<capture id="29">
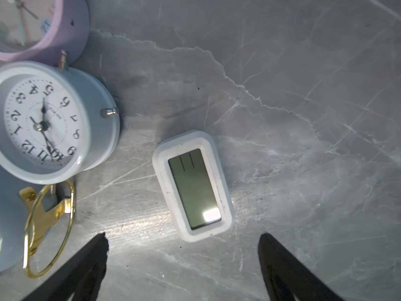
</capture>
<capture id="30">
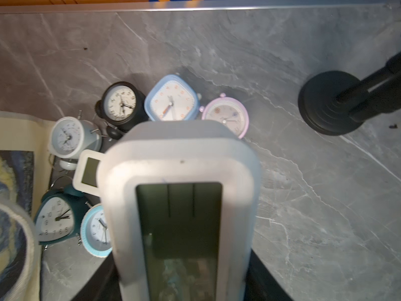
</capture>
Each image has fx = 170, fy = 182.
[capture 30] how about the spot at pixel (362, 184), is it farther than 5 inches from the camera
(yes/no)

yes

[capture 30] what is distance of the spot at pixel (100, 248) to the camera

About 10.6 inches.

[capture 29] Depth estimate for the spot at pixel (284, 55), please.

6.4 inches or so.

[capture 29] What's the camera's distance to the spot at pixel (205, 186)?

Its depth is about 5.8 inches.

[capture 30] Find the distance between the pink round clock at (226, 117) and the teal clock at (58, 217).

approx 13.7 inches

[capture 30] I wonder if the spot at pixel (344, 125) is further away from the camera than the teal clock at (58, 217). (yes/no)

yes

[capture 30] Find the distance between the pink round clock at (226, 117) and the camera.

Looks like 12.7 inches.

